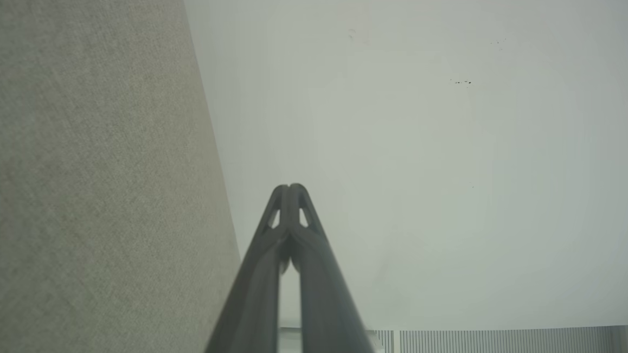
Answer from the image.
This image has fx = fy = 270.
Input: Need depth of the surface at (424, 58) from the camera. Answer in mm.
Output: 557
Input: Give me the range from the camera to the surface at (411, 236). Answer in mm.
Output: 874
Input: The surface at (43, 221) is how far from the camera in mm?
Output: 130
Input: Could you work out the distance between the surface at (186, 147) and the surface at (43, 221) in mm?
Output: 162
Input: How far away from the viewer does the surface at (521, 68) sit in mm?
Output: 568
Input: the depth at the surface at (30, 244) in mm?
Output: 124
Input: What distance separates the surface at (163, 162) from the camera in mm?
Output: 238
